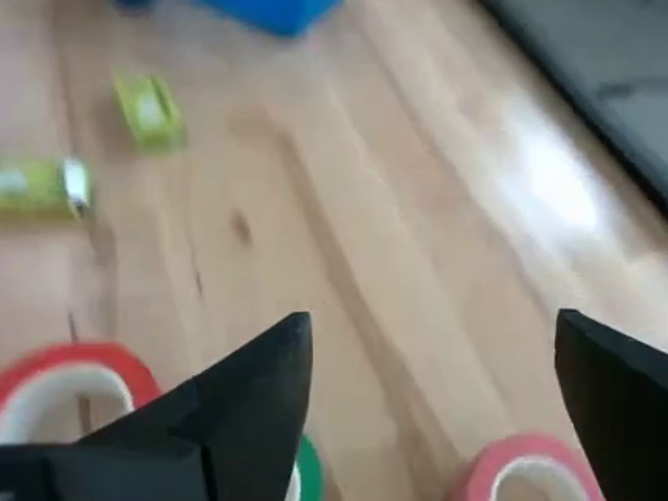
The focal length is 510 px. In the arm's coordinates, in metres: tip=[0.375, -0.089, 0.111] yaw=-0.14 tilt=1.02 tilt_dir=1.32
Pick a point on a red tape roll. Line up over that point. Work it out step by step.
Red tape roll: pixel (75, 369)
Spot straight below the gripper: (369, 483)
Offset right in the image ≈ -0.116 m
Offset up in the image ≈ 0.028 m
Image right, in the arm's axes = (cos(yaw), sin(yaw)) = (cos(-0.14), sin(-0.14)) = (0.990, -0.140)
Image up, in the arm's axes = (-sin(yaw), cos(yaw)) = (0.140, 0.990)
Move = offset right × image right + offset up × image up = -0.116 × (0.990, -0.140) + 0.028 × (0.140, 0.990) = (-0.111, 0.044) m
New position = tip + move = (0.375, -0.089) + (-0.111, 0.044) = (0.264, -0.045) m
Distance to move = √((-0.111)² + 0.044²) = 0.119 m
Lined up before moving (within 0.02 m)? 0.119 ≥ 0.02, so no
